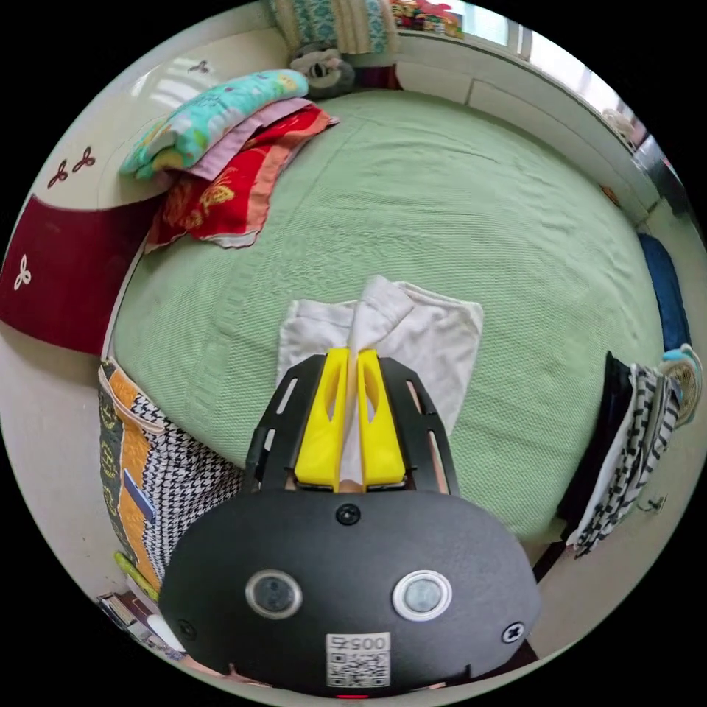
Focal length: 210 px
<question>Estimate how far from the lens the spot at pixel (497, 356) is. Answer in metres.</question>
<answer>About 0.296 metres.</answer>
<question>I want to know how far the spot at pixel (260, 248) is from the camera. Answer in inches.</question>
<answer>Maybe 14.4 inches.</answer>
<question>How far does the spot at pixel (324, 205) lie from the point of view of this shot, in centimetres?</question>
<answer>The camera is 36.6 centimetres from the spot at pixel (324, 205).</answer>
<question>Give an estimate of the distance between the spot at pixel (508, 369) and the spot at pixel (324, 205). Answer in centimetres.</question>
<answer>Straight line: 47.8 centimetres.</answer>
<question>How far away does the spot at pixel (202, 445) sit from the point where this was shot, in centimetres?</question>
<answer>The depth is 46.1 centimetres.</answer>
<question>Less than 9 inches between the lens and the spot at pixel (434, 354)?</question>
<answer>no</answer>
